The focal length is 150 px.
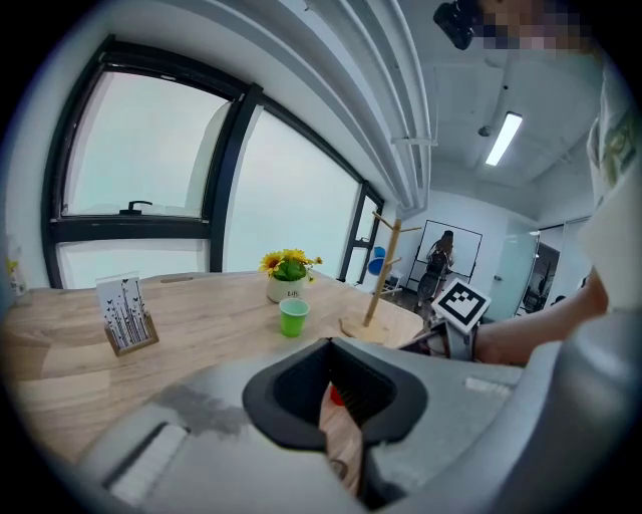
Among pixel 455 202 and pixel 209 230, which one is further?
pixel 455 202

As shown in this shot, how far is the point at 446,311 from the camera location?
171 mm

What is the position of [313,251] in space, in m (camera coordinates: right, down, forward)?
(-0.126, -0.104, 1.611)

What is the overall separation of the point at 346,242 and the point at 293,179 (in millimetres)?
1180

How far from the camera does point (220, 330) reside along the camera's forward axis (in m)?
0.295

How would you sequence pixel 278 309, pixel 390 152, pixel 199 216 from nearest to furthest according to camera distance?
pixel 278 309 → pixel 199 216 → pixel 390 152

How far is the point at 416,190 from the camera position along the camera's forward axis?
2.160 meters

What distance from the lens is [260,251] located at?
1.113 meters

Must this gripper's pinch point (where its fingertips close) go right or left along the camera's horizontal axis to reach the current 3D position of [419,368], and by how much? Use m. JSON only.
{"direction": "right", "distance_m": 0.036}

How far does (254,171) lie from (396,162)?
1618 millimetres

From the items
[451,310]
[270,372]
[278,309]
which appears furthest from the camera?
[278,309]

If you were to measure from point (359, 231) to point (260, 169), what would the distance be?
174.6cm

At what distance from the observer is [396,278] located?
3.135m

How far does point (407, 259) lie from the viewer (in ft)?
10.240

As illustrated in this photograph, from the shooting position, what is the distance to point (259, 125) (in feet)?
2.470

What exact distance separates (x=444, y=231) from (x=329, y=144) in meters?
2.820

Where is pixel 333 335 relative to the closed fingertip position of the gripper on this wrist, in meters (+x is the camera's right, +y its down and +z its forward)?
(0.014, 0.150, 0.277)

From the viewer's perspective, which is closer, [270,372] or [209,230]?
[270,372]

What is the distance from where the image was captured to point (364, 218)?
233.3 centimetres

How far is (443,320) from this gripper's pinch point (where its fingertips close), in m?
0.166

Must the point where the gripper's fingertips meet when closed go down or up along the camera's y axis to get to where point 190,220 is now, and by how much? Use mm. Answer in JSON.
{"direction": "up", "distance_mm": 266}

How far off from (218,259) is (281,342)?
71.6 centimetres

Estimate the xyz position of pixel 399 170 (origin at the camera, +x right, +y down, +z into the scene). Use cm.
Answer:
(98.0, -120.2, 170.3)

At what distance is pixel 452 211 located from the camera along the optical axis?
2.548 meters

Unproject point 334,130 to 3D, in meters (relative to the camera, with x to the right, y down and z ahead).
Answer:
(0.071, -1.015, 0.953)

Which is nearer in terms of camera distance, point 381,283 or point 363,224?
point 381,283

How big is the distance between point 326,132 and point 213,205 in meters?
1.016
